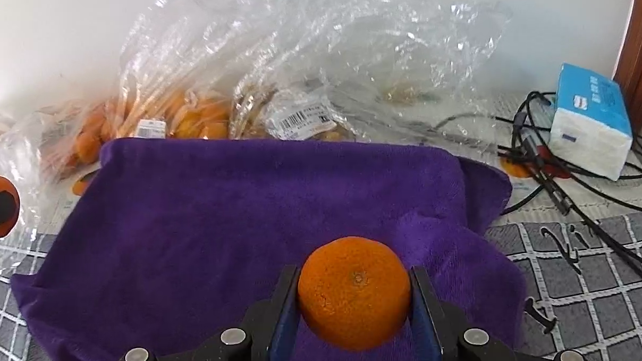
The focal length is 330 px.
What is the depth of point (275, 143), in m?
0.262
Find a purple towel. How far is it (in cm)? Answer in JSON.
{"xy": [181, 233], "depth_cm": 24.0}
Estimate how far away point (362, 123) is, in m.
0.280
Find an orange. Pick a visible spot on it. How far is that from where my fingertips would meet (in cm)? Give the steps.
Where the fingertips would meet: at (357, 281), depth ≈ 12.9 cm
Orange: at (352, 284), depth ≈ 10.0 cm
Forward = object depth − fingertip depth = 10.0 − 12.9 = -2.9 cm
Right of the fingertips ≈ -0.2 cm
Down from the fingertips ≈ -0.8 cm
Straight-line distance = √(forward² + right² + down²) = √((-2.9)² + (-0.2)² + (-0.8)²) = 3.0 cm
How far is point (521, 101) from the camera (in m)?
0.370
